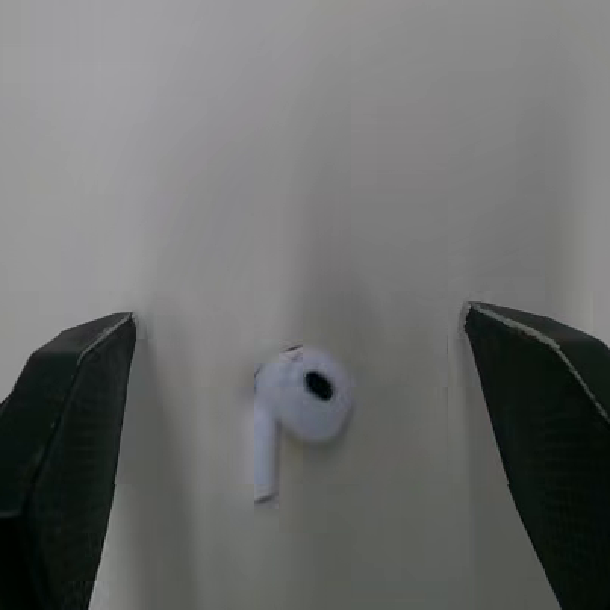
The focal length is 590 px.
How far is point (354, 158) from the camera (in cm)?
10.5
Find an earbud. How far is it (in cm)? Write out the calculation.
Pixel: (303, 388)
Endpoints: (253, 424), (344, 424)
Size in the image = 344 − 253 = 91 px
True size ≈ 1.6 cm
Depth = focal length × true size ÷ size in the image = 590 × 1.6 ÷ 91 = 10.4 cm
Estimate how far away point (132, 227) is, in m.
0.106
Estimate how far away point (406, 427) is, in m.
0.104
